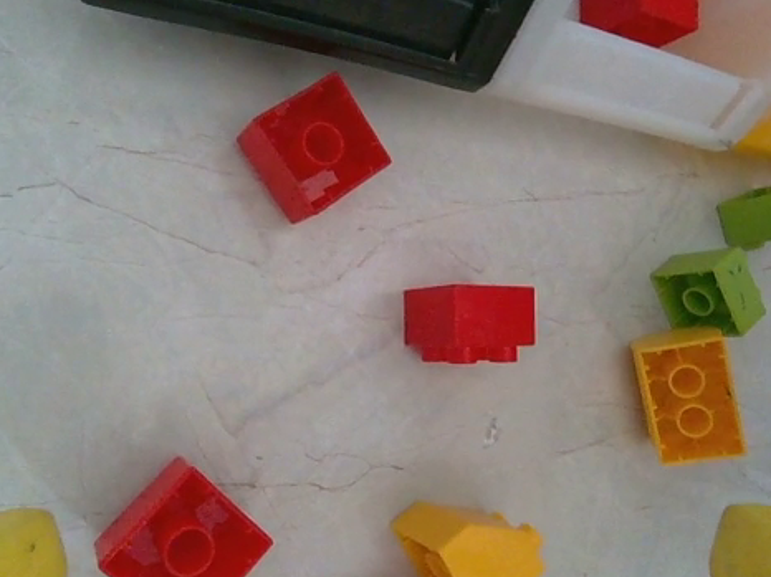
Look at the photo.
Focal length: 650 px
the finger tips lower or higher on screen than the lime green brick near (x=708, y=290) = lower
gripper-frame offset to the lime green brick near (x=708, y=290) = right by 5.1 inches, down by 1.5 inches, forward by 6.5 inches
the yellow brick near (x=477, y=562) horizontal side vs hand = right
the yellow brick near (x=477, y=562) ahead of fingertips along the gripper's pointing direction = 2.8 inches
